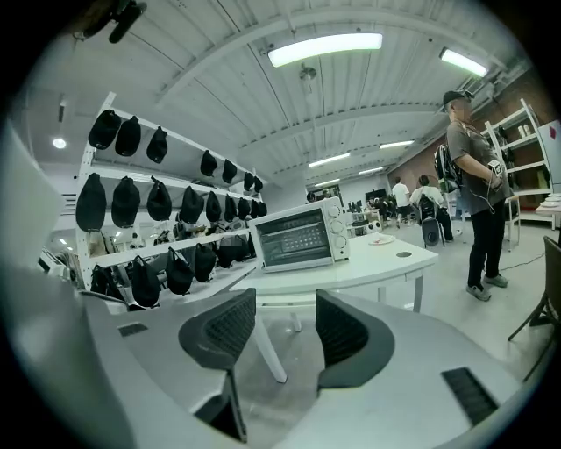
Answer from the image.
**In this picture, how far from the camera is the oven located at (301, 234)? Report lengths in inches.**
approximately 22.5 in

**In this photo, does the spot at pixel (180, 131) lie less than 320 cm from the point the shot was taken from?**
yes

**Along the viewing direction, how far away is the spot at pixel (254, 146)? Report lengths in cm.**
approximately 258.0 cm

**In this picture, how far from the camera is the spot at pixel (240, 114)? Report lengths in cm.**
approximately 173.0 cm

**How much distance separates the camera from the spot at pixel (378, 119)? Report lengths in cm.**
approximately 216.8 cm

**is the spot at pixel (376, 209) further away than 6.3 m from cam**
no

